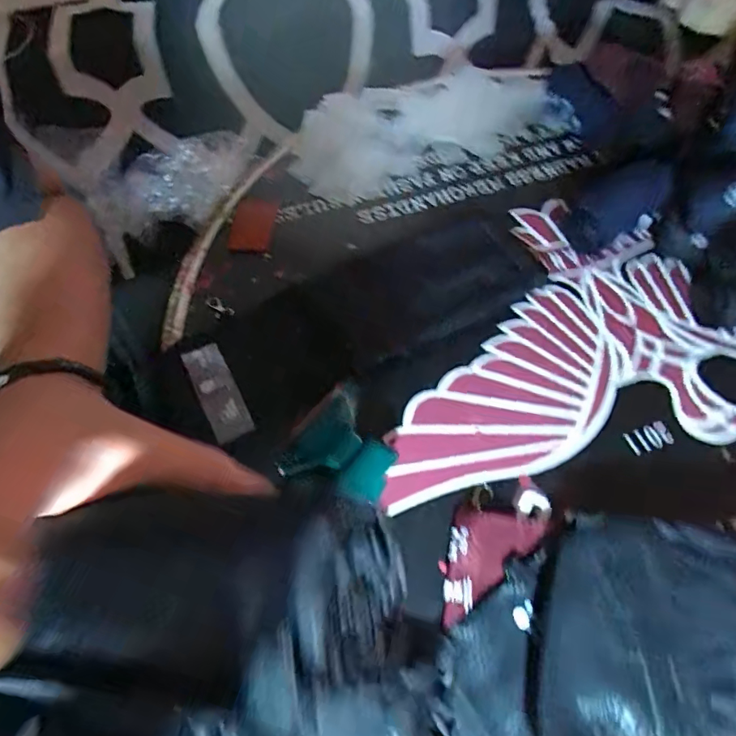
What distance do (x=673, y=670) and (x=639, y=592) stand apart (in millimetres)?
48

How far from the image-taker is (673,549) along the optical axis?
1.159 ft

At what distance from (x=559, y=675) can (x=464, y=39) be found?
1.36 metres

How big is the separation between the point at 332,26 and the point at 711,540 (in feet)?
3.63

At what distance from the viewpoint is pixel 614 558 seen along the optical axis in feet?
1.17

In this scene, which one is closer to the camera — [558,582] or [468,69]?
[558,582]

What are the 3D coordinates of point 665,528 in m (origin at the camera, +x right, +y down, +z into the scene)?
(0.229, 0.123, 0.363)

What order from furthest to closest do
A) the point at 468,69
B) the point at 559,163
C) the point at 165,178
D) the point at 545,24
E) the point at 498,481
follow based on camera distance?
the point at 545,24
the point at 165,178
the point at 468,69
the point at 559,163
the point at 498,481

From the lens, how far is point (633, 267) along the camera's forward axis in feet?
1.81

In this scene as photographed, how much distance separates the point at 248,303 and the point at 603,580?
434 millimetres

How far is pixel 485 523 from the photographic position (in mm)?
389

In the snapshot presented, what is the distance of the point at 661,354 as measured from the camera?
0.49m

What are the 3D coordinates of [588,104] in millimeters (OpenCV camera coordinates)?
(297, -356, 637)

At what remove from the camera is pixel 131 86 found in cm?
99.8

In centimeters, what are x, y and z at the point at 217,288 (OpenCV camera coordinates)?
(-17.6, -9.3, 55.2)

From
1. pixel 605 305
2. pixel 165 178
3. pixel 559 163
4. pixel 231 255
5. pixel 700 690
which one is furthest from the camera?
pixel 165 178

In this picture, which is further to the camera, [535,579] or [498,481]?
[498,481]

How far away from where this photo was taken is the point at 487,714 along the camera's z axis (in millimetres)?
330

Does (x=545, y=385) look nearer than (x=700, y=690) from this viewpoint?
No

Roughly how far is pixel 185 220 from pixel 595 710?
3.089 ft

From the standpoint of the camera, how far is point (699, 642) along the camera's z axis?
322 millimetres

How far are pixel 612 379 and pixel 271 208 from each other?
455 millimetres

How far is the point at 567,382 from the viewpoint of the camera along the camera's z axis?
474 millimetres
